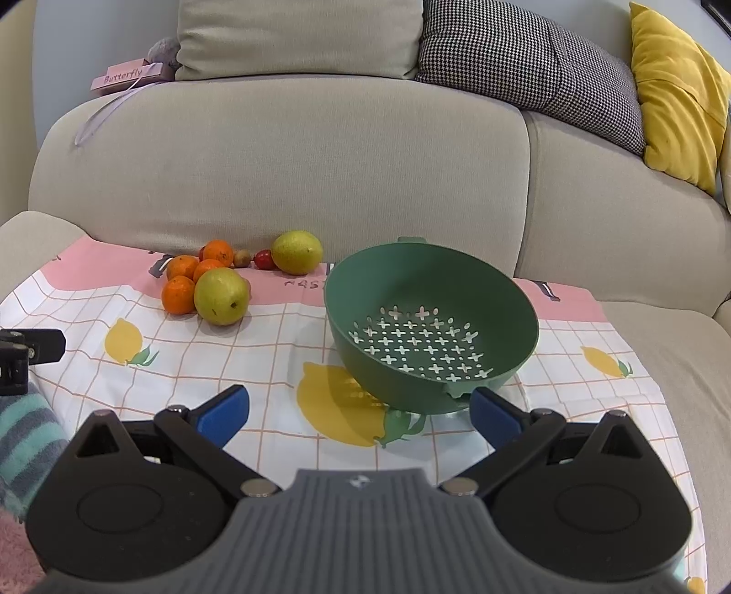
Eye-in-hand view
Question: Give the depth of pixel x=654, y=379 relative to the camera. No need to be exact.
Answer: About 0.34 m.

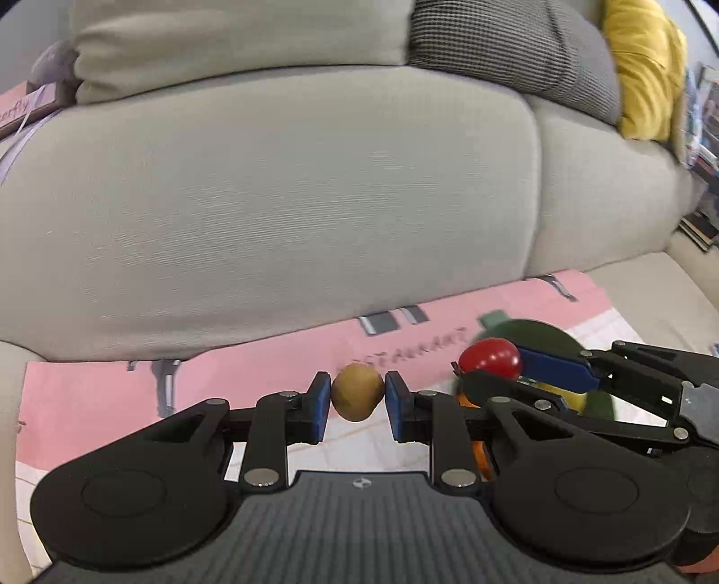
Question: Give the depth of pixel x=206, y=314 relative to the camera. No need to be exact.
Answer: About 0.35 m.

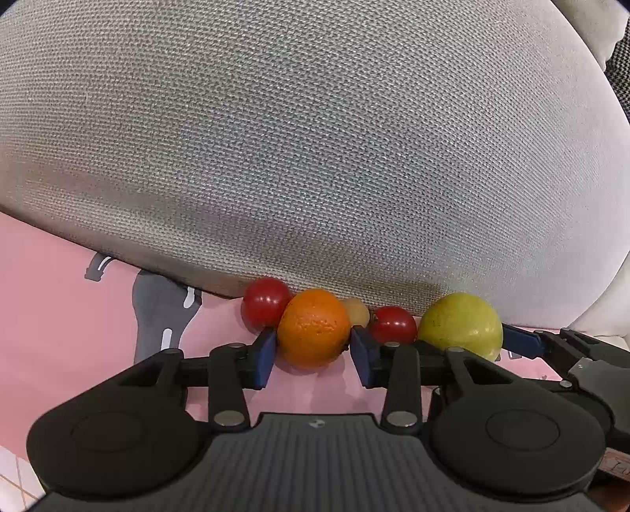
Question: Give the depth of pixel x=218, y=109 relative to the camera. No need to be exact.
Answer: About 0.11 m.

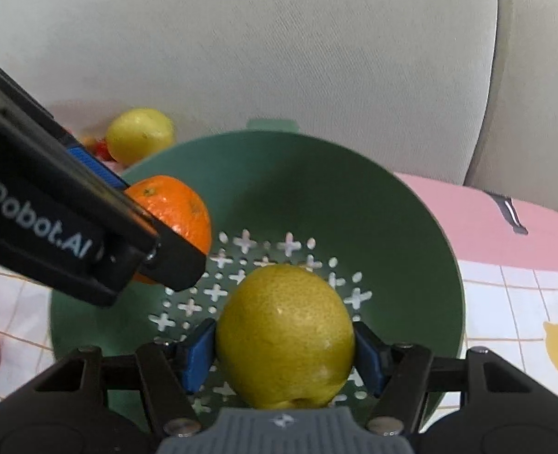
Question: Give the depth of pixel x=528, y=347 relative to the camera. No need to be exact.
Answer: About 0.20 m.

